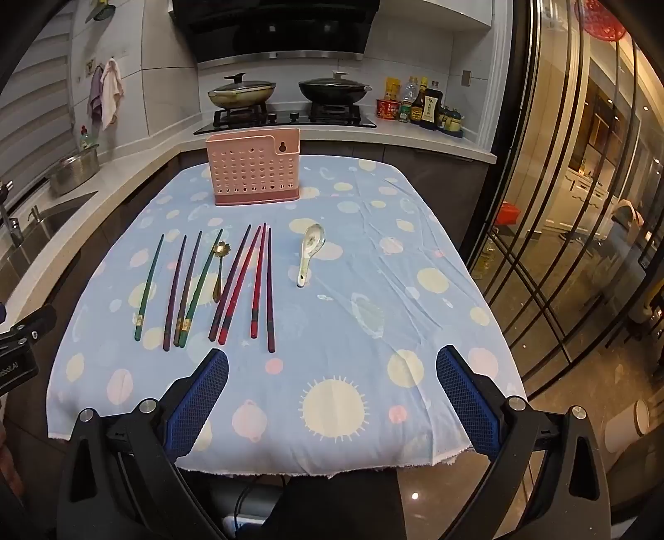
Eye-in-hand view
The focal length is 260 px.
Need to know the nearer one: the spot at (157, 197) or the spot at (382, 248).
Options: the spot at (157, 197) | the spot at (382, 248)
the spot at (382, 248)

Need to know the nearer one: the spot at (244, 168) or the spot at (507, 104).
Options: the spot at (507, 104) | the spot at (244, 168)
the spot at (244, 168)

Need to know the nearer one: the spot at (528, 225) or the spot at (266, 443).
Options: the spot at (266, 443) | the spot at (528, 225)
the spot at (266, 443)

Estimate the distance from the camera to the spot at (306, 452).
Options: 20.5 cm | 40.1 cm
20.5 cm

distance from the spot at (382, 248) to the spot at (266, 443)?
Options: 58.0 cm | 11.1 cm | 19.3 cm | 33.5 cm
33.5 cm

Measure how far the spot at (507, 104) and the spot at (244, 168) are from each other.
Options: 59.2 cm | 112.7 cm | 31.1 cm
112.7 cm

